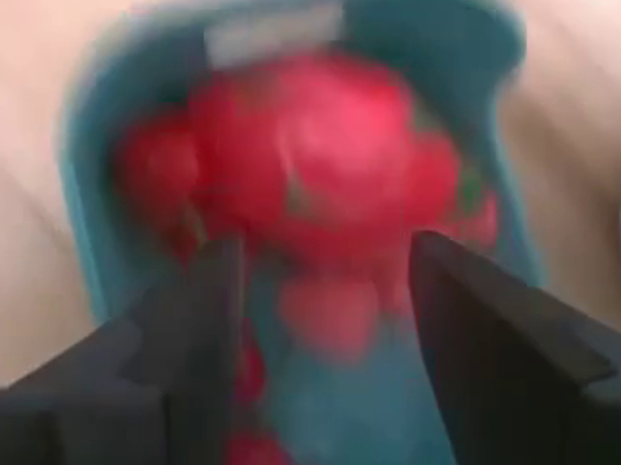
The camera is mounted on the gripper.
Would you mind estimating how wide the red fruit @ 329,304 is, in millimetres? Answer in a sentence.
The physical width of the red fruit @ 329,304 comes out to 25 millimetres.
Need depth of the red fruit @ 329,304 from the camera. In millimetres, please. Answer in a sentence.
From where the picture was taken, the red fruit @ 329,304 is about 156 millimetres away.
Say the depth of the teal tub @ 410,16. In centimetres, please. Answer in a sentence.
In this image, the depth of the teal tub @ 410,16 is roughly 14.4 centimetres.
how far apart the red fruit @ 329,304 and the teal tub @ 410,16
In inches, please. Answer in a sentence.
The segment joining the red fruit @ 329,304 and the teal tub @ 410,16 has a length of 2.9 inches.
